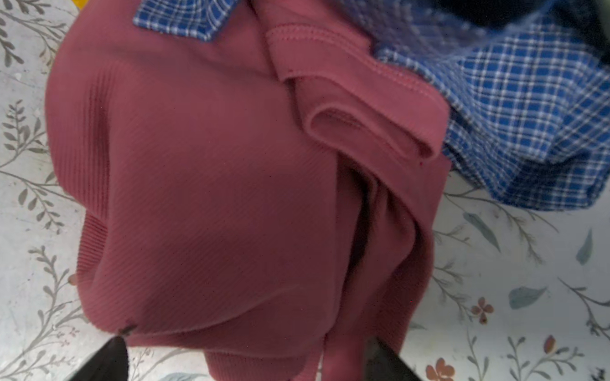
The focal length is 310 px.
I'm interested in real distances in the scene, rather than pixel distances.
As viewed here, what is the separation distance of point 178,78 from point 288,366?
0.12m

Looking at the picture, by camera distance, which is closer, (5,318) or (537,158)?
(5,318)

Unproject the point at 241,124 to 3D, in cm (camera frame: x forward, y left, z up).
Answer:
(10.8, 2.4, 2.3)

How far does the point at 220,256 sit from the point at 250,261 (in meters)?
0.01

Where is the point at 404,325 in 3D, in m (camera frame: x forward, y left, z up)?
(0.166, -0.047, -0.063)

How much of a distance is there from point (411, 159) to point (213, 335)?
10.5cm

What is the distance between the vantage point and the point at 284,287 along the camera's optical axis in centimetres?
11.4

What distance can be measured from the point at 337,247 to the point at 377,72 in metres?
0.07

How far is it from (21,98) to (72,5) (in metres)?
0.05

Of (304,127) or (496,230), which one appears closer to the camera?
(304,127)

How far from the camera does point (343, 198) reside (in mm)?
138

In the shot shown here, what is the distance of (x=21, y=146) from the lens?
0.12 meters

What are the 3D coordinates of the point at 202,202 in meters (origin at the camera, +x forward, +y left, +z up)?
(0.100, 0.036, -0.004)

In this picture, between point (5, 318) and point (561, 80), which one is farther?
point (561, 80)

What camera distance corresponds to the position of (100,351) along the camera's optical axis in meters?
0.07

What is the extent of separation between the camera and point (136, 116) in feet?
0.31

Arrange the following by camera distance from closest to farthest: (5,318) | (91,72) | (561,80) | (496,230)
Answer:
(91,72) → (5,318) → (561,80) → (496,230)

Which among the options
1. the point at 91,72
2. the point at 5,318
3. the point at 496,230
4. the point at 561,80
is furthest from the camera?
the point at 496,230

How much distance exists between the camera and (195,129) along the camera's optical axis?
10.0 cm

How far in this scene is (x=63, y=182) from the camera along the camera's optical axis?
10.3 centimetres

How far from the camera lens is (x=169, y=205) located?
0.10m

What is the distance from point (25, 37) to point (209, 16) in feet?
0.34

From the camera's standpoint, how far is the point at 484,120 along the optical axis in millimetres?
161
